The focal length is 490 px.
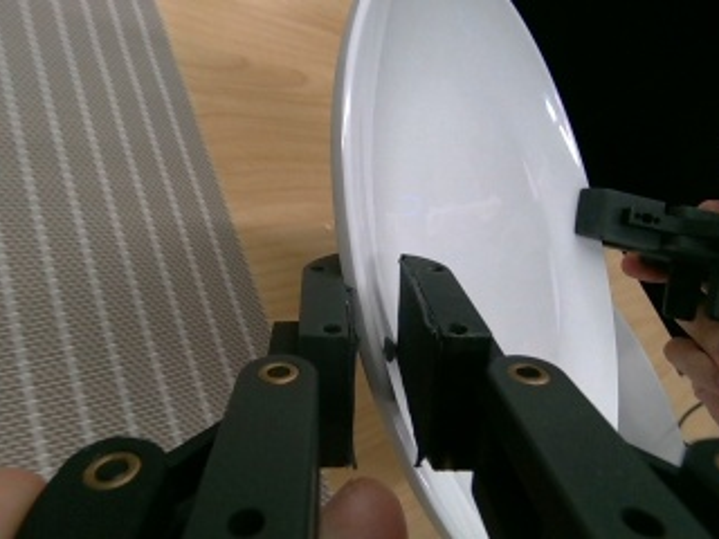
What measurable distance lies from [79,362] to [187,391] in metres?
0.036

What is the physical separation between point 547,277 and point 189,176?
16.5 centimetres

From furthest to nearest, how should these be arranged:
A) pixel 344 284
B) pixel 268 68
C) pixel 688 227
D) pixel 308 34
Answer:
pixel 308 34 → pixel 268 68 → pixel 688 227 → pixel 344 284

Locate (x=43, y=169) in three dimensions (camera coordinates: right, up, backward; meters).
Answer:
(-0.113, 0.036, -0.167)

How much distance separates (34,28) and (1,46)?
19 millimetres

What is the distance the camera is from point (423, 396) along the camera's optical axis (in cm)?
8.2

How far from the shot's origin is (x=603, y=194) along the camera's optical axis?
0.238 m

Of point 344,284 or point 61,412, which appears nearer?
point 344,284

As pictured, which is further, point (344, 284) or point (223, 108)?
point (223, 108)

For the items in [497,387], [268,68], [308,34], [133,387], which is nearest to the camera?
[497,387]

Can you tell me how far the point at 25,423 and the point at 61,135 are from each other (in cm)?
10.6

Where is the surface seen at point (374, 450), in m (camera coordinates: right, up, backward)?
(0.006, -0.078, -0.210)

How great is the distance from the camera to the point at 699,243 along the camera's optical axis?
23.7cm

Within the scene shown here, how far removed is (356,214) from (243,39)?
9.01 inches

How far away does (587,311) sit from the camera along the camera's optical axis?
0.771 ft

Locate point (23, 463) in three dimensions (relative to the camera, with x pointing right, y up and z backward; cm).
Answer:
(-9.2, -5.3, -12.7)

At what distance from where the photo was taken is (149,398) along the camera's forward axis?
0.157 meters

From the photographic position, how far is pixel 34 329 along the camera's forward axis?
0.143 metres

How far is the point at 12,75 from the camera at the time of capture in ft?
0.572

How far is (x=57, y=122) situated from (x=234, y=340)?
0.352 feet

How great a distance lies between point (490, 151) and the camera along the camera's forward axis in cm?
21.4

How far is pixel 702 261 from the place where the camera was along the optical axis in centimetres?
24.5

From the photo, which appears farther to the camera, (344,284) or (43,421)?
(43,421)
